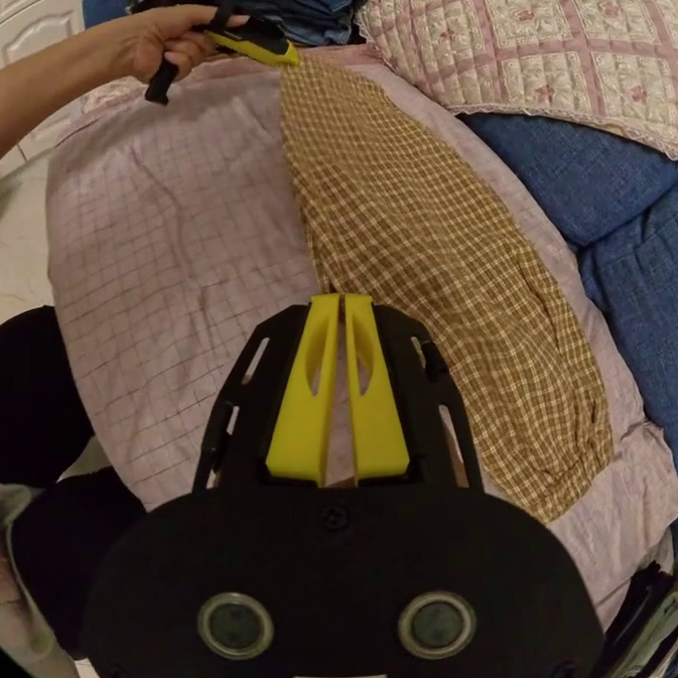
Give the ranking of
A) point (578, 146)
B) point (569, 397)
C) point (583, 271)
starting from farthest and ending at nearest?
point (583, 271), point (578, 146), point (569, 397)

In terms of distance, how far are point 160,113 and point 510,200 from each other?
21.72 inches

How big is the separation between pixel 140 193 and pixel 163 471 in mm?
280

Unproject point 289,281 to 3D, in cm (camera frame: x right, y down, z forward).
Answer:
(-4.6, -5.2, 25.6)

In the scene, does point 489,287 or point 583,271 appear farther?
point 583,271

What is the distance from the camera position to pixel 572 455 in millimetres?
218

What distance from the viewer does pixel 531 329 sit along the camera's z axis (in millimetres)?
234

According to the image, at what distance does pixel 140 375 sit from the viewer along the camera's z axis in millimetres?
207

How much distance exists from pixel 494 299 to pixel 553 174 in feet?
0.98

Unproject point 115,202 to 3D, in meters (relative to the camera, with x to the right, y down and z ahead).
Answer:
(-0.255, -0.141, 0.237)

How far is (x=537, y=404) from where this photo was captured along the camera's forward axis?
0.712 ft

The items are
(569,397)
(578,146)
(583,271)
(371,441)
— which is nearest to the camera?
(371,441)

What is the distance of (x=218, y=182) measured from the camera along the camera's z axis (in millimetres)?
268

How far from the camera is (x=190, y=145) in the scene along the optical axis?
27.3cm

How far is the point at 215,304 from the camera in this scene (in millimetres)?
236

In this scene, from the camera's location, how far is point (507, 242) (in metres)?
0.26

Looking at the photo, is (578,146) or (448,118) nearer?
(578,146)

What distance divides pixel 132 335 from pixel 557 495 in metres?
0.42

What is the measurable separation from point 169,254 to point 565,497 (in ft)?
1.50

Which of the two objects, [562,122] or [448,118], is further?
[448,118]

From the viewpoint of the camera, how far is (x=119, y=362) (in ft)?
0.67

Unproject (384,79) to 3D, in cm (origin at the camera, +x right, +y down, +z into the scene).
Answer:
(8.1, -49.5, 39.3)

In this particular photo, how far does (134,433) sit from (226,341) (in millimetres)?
112
